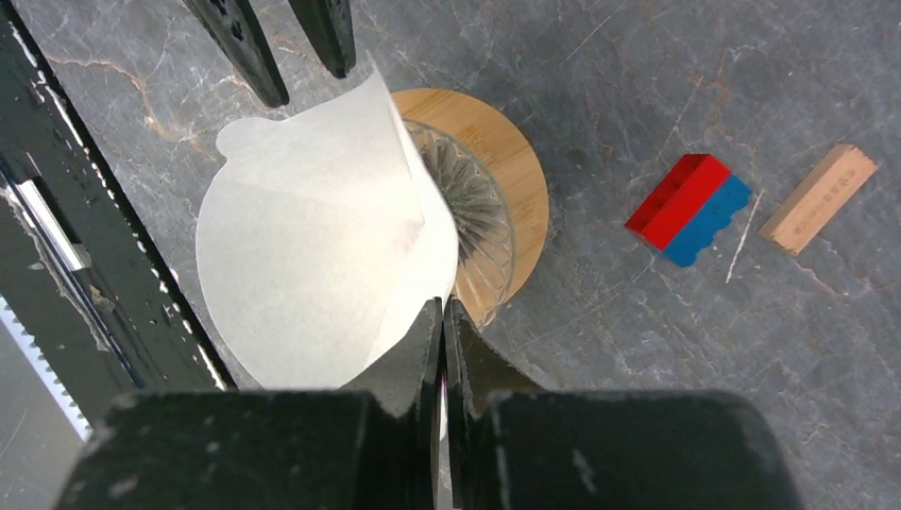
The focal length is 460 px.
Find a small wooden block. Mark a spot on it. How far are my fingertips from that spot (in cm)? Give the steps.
Where the fingertips would meet: at (443, 308), depth ≈ 15.0 cm
Small wooden block: at (836, 177), depth ≈ 29.8 cm
Ahead = object depth − fingertip depth = 29.8 − 15.0 = 14.8 cm
Right of the fingertips ≈ 25.6 cm
Down from the fingertips ≈ -6.8 cm
Distance = √(ahead² + right² + down²) = √(14.8² + 25.6² + (-6.8)²) = 30.3 cm
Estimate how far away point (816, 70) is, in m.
0.30
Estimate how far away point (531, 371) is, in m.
0.35
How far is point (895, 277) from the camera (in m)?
0.33
